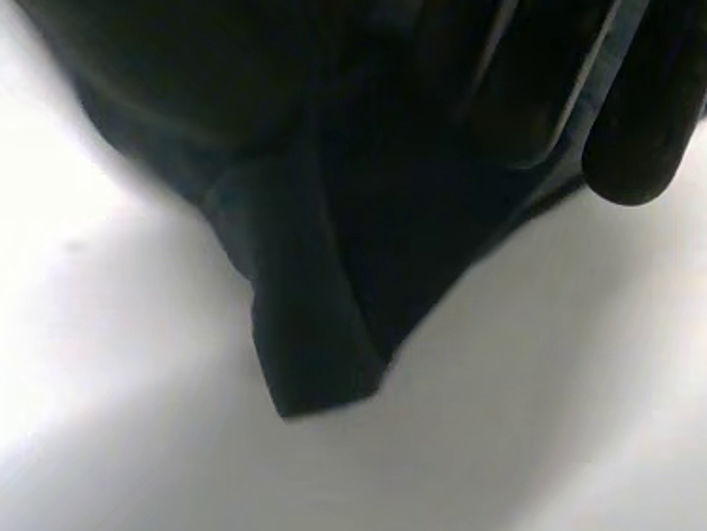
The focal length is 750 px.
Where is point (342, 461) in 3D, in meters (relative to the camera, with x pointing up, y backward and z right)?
(-0.066, -0.262, -0.003)

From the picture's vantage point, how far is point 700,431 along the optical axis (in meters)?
0.27

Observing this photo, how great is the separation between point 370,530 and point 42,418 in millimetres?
116

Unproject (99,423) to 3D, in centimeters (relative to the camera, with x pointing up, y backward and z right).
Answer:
(-5.2, -26.3, -8.5)

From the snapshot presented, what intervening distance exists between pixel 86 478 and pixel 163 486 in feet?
0.08

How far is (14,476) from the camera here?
0.26 m

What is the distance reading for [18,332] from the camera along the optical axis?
0.898ft

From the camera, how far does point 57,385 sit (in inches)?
10.54

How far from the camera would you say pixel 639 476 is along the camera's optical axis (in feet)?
0.86

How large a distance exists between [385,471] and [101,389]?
0.330ft

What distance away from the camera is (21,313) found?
27.6 cm

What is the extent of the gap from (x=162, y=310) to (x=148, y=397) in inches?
1.25

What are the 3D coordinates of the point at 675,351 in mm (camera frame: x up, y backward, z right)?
(-32, -278, 121)

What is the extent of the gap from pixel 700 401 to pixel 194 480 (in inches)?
7.10

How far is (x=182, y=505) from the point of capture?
0.838 ft

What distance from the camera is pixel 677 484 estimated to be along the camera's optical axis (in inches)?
10.34

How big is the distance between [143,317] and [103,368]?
0.070 feet

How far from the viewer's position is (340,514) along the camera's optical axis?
0.841 feet
